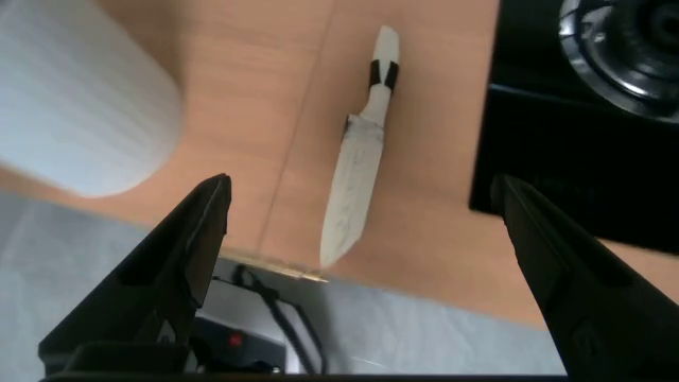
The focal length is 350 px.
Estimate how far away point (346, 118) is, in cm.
38.6
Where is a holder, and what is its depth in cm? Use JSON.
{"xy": [73, 117], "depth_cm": 26.4}
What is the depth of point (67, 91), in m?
0.249
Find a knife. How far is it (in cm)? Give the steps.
Location: (355, 174)
Opposite edges: (342, 144), (381, 154)
Size in pixels = √((381 − 342)² + (154 − 144)²) = 40 px
Actual size ≈ 4.3 cm
Depth = focal length × actual size / size in pixels = 350 × 4.3 / 40 = 37.6 cm
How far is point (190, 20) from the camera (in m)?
0.435
